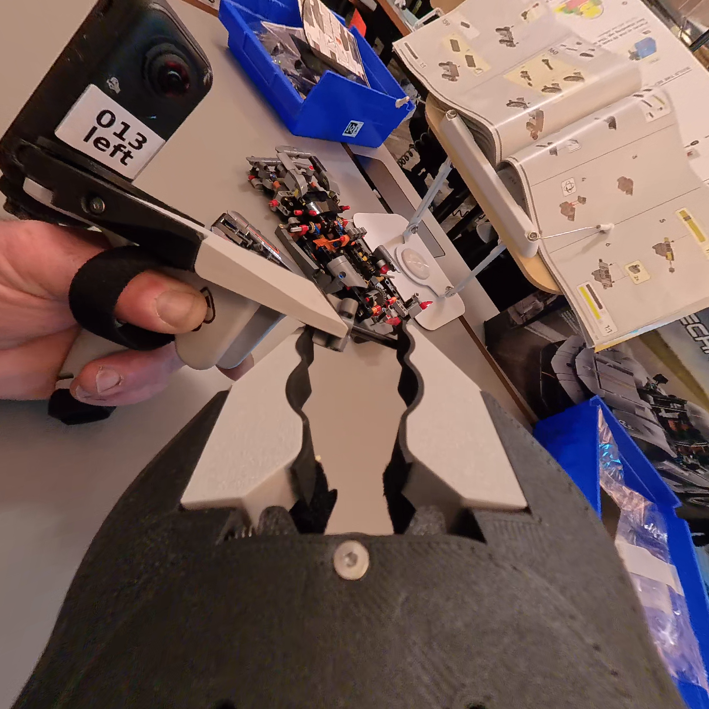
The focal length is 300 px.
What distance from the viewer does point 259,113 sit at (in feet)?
1.494

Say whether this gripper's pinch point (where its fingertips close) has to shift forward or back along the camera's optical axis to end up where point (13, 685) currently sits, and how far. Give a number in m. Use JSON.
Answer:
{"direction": "back", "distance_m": 0.018}

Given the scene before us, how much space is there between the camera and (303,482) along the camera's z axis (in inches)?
3.00

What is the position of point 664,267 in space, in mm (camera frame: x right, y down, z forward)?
(342, -96, 329)

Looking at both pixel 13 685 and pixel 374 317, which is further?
pixel 374 317

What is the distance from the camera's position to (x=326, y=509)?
0.812ft

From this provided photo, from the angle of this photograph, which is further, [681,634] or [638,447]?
[638,447]

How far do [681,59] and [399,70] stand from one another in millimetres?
2526

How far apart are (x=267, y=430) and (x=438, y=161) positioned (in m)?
2.329

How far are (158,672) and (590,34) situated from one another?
664mm

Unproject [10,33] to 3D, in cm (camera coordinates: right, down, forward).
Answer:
(-32.0, -29.8, 27.6)

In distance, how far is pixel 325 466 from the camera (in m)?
0.265

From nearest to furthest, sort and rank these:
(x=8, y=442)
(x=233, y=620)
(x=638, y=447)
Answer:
1. (x=233, y=620)
2. (x=8, y=442)
3. (x=638, y=447)

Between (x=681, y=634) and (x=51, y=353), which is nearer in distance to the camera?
(x=51, y=353)

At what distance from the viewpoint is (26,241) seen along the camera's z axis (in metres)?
0.113

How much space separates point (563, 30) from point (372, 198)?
31.6 cm

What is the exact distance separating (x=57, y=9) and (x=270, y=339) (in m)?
0.431

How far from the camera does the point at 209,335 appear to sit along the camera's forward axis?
132 mm

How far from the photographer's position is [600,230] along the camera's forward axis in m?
0.342

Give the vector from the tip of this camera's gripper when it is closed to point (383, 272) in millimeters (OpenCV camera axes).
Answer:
(38, -95, 246)

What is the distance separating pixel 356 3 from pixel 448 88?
214.8cm

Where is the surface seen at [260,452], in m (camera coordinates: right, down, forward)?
(-0.023, 0.024, 0.072)

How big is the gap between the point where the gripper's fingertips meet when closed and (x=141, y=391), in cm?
12.0

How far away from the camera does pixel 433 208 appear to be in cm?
234.9

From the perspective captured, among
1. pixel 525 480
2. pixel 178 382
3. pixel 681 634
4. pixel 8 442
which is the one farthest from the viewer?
pixel 681 634

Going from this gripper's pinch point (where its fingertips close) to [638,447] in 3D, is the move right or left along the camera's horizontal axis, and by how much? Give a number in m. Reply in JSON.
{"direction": "right", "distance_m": 0.435}

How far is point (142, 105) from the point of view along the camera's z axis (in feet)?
0.487
